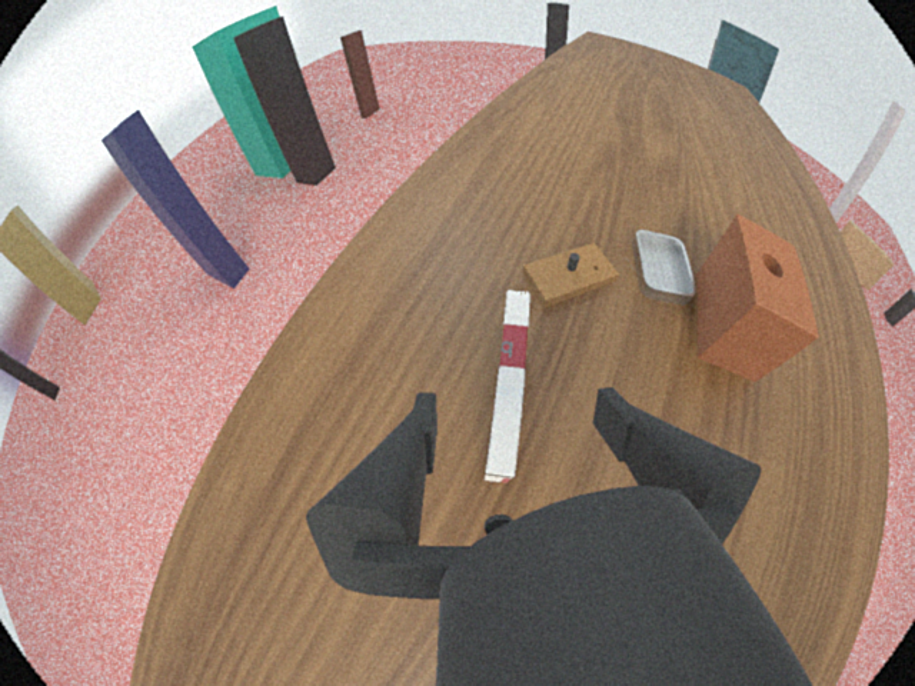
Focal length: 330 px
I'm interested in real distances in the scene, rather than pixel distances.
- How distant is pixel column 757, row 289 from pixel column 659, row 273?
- about 0.100 metres
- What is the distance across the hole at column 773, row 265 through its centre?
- about 0.021 metres
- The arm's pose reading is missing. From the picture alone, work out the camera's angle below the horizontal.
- about 62°
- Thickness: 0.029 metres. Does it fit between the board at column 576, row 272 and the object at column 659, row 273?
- no
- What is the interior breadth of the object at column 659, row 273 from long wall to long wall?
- about 0.043 metres
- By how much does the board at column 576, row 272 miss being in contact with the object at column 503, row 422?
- about 0.029 metres
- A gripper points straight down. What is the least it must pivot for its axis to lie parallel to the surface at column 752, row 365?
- about 0°
